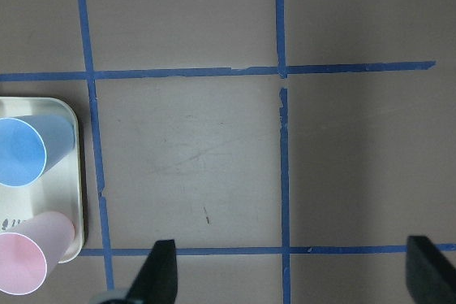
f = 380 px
- Euclidean distance to the blue cup at (20, 154) from fingertips: 0.422 metres.
